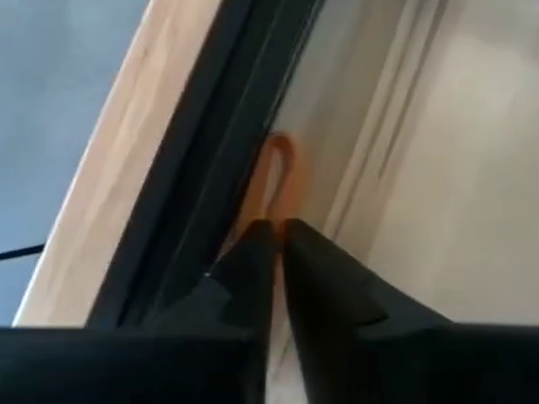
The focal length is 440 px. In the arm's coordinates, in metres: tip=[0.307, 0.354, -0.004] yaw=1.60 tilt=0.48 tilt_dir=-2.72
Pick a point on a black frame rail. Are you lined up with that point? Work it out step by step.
Black frame rail: at (213, 148)
Going straight down, the gripper lands at: (282, 240)
Offset right in the image ~ -0.013 m
Offset up in the image ~ 0.021 m
Image right, in the arm's axes = (cos(yaw), sin(yaw)) = (cos(1.60), sin(1.60)) = (-0.029, 1.000)
Image up, in the arm's axes = (-sin(yaw), cos(yaw)) = (-1.000, -0.029)
Move = offset right * image right + offset up * image up = -0.013 * (-0.029, 1.000) + 0.021 * (-1.000, -0.029) = (-0.021, -0.014) m
Target = tip + move = (0.307, 0.354) + (-0.021, -0.014) = (0.286, 0.340) m
Distance to move = sqrt((-0.021)**2 + (-0.014)**2) = 0.025 m
Lined up (within 0.02 m)? 0.025 >= 0.02, so no
